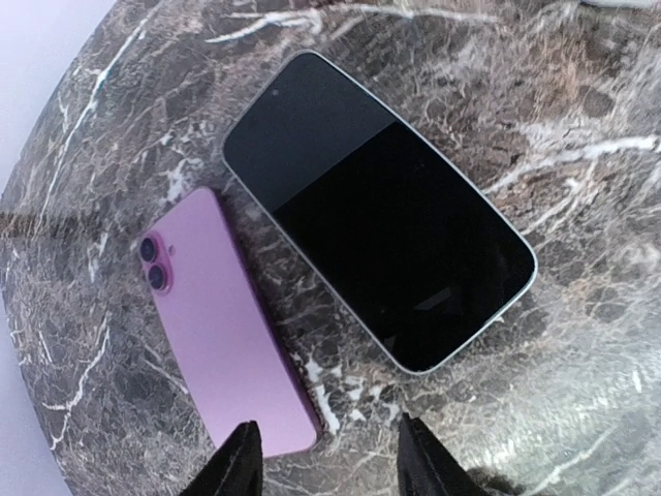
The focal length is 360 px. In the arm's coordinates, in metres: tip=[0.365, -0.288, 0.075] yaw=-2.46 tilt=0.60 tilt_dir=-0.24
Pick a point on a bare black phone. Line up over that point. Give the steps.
Bare black phone: pixel (400, 235)
Where the gripper would land: (381, 378)
Error right in the image ≈ 0.010 m
Error up in the image ≈ 0.061 m
Image right, in the arm's axes = (cos(yaw), sin(yaw)) = (cos(-2.46), sin(-2.46)) = (-0.777, -0.630)
Image up, in the arm's axes = (-sin(yaw), cos(yaw)) = (0.630, -0.777)
Move = error right × image right + error up × image up = 0.010 × (-0.777, -0.630) + 0.061 × (0.630, -0.777) = (0.031, -0.054) m
New position = tip + move = (0.365, -0.288) + (0.031, -0.054) = (0.396, -0.342) m
Distance to move = √(0.031² + (-0.054)²) = 0.062 m
Lined up before the move (within 0.02 m)? 0.062 ≥ 0.02, so no
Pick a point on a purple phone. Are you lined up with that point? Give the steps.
Purple phone: pixel (240, 376)
Where the gripper would land: (381, 378)
Error right in the image ≈ -0.070 m
Error up in the image ≈ -0.005 m
Image right, in the arm's axes = (cos(yaw), sin(yaw)) = (cos(-2.46), sin(-2.46)) = (-0.777, -0.630)
Image up, in the arm's axes = (-sin(yaw), cos(yaw)) = (0.630, -0.777)
Move = error right × image right + error up × image up = -0.070 × (-0.777, -0.630) + (-0.005) × (0.630, -0.777) = (0.051, 0.048) m
New position = tip + move = (0.365, -0.288) + (0.051, 0.048) = (0.416, -0.240) m
Distance to move = √(0.051² + 0.048²) = 0.070 m
Lined up (within 0.02 m)? 0.070 ≥ 0.02, so no
